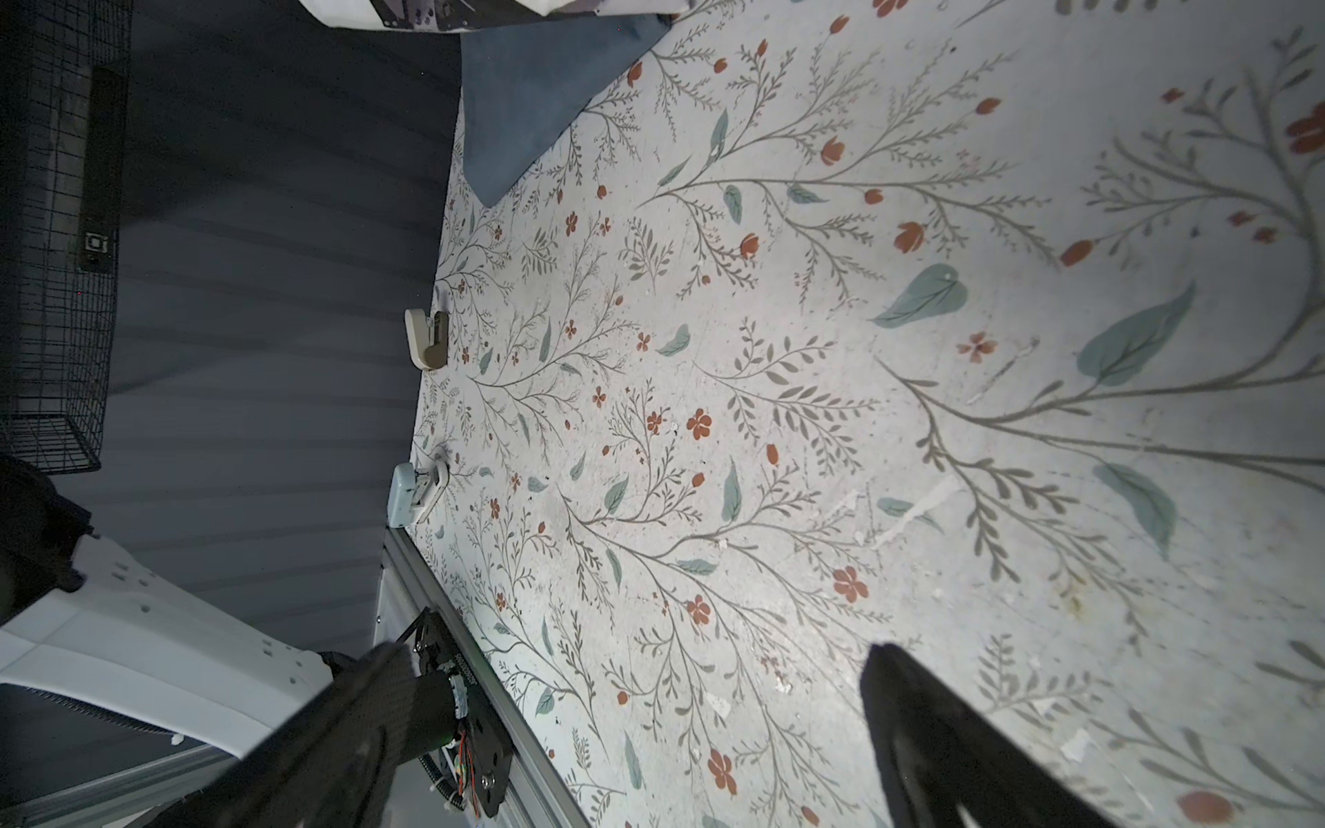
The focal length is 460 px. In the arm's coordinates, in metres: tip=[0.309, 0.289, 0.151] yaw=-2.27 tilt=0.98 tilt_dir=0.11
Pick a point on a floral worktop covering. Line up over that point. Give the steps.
Floral worktop covering: at (885, 366)
Where the gripper would land: (884, 571)
Error right in the picture ≈ 0.007 m
Error up in the picture ≈ 0.078 m
Picture right, in the arm's axes = (cos(yaw), sin(yaw)) = (cos(-2.27), sin(-2.27)) = (-0.644, -0.765)
Picture up, in the arm's axes = (-sin(yaw), cos(yaw)) = (0.765, -0.644)
Move = error right · picture right + error up · picture up = 0.007 · (-0.644, -0.765) + 0.078 · (0.765, -0.644) = (0.055, -0.056) m
Target = tip + move = (0.309, 0.289) + (0.055, -0.056) = (0.364, 0.233) m
Distance to move = √(0.055² + (-0.056)²) = 0.078 m
Already lined up (within 0.02 m)? 0.078 ≥ 0.02, so no
